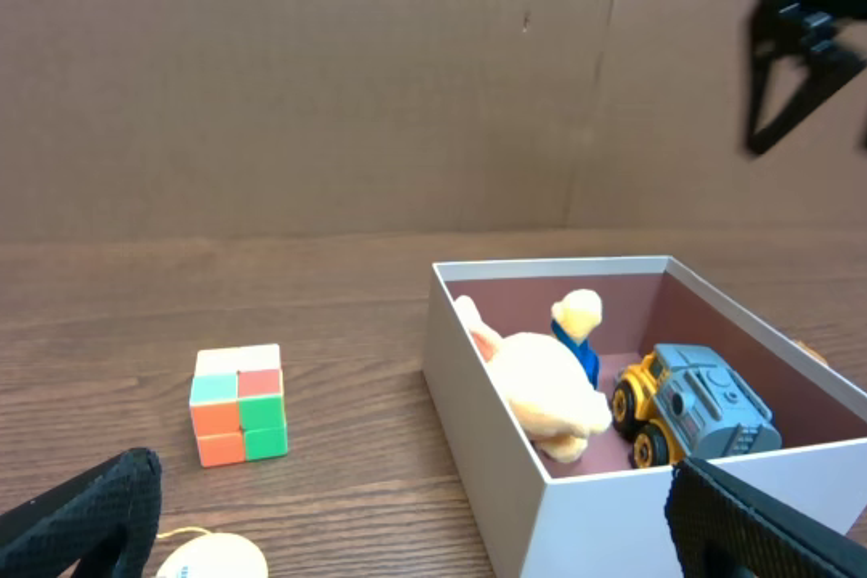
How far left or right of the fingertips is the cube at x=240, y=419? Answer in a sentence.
That's 9.9 cm to the left.
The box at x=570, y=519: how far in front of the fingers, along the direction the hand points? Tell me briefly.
Still 8.2 cm.
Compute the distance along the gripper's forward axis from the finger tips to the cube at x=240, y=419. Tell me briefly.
Approximately 15.9 cm.
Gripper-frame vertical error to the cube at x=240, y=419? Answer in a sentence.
It's 12.1 cm down.
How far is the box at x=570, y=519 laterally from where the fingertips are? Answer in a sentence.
That's 6.4 cm to the right.
